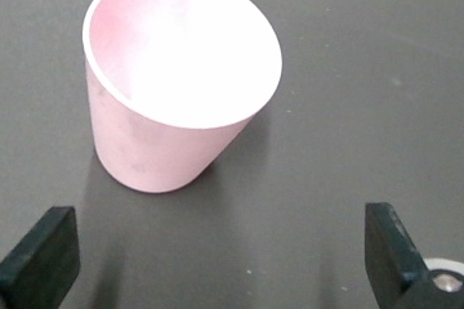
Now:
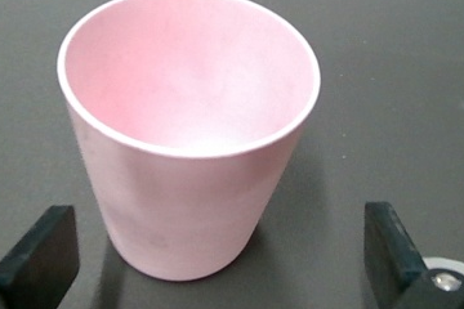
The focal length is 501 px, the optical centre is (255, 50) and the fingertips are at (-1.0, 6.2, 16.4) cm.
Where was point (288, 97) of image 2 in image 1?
[256, 80]
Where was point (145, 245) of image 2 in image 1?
[127, 167]
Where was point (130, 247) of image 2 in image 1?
[115, 167]
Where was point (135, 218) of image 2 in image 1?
[125, 151]
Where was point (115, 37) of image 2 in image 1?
[125, 7]
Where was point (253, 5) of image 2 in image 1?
out of view
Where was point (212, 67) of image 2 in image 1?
[197, 39]
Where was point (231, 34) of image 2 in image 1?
[216, 15]
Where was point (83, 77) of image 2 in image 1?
[100, 42]
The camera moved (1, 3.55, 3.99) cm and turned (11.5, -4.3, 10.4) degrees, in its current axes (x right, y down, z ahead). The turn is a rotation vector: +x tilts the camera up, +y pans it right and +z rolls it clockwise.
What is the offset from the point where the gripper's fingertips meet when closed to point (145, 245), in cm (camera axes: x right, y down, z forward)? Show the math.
In image 1: (127, 167)
Lens distortion: small
Without the rotation = (127, 167) rotated by (-11.5, 4.3, -10.4) degrees = (192, 296)
Disparity in y = 296 - 245 = 51 px
Pixels from centre = 296 - 50 = 246 px
Depth = (focal length * move down - pixels from centre * move ahead) / disparity = (501 * 3.55 - 246 * 3.99) / 51 = (1778.55 - 981.54) / 51 = 797.01 / 51 = 15.6 cm
Right of the camera = (x - centre x) * depth / focal length = (145 - 255) * 15.6 / 501 = -3.4 cm
Down from the camera = (y - centre y) * depth / focal length = (245 - 50) * 15.6 / 501 = 6.1 cm
From the fingertips = (right, down, depth) - fingertips = (-3.4, 6.1, 15.6) - (-1.0, 6.2, 16.4) = (-2.4, -0.1, -0.8) cm
Between the fingers? maybe
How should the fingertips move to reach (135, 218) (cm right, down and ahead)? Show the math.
In image 1: (125, 151)
Lens distortion: small
Without the rotation = (125, 151) rotated by (-11.5, 4.3, -10.4) degrees = (188, 279)
Disparity in y = 279 - 218 = 61 px
Pixels from centre = 279 - 50 = 229 px
Depth = (focal length * move down - pixels from centre * move ahead) / disparity = (501 * 3.55 - 229 * 3.99) / 61 = (1778.55 - 913.71) / 61 = 864.84 / 61 = 14.2 cm
Right of the camera = (x - centre x) * depth / focal length = (135 - 255) * 14.2 / 501 = -3.4 cm
Down from the camera = (y - centre y) * depth / focal length = (218 - 50) * 14.2 / 501 = 4.8 cm
From the fingertips = (right, down, depth) - fingertips = (-3.4, 4.8, 14.2) - (-1.0, 6.2, 16.4) = (-2.4, -1.4, -2.2) cm
Between the fingers? maybe
